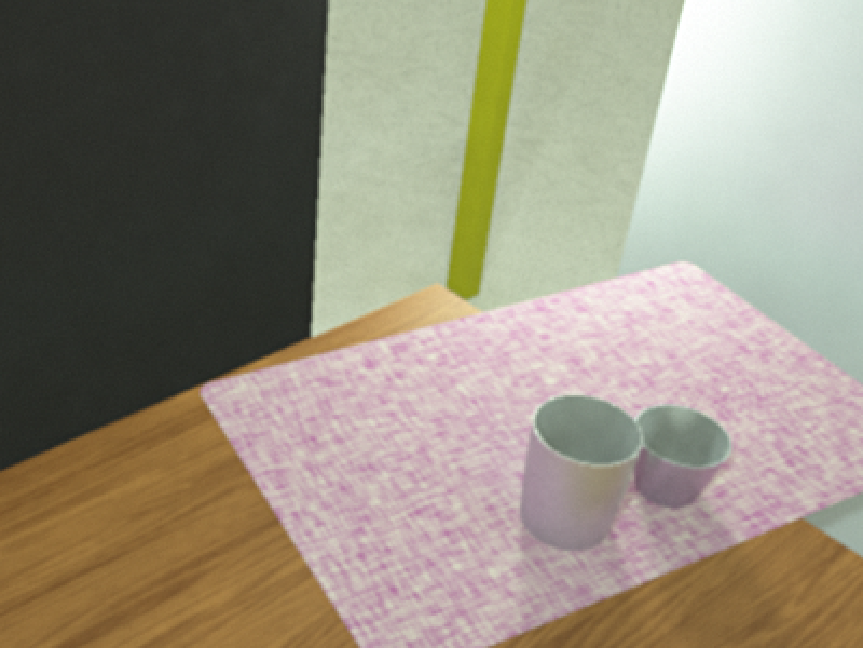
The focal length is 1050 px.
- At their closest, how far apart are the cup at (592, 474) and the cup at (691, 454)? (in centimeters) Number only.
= 2.2
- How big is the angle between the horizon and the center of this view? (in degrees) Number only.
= 34
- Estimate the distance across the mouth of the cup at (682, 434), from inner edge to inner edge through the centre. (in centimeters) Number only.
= 7.2
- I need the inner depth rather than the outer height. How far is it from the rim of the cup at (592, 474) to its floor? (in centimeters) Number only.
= 8.9
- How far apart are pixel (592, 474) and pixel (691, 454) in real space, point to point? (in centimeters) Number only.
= 16.3
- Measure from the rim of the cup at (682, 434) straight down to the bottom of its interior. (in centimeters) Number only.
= 4.9
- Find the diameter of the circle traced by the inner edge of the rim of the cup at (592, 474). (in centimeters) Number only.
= 7.7
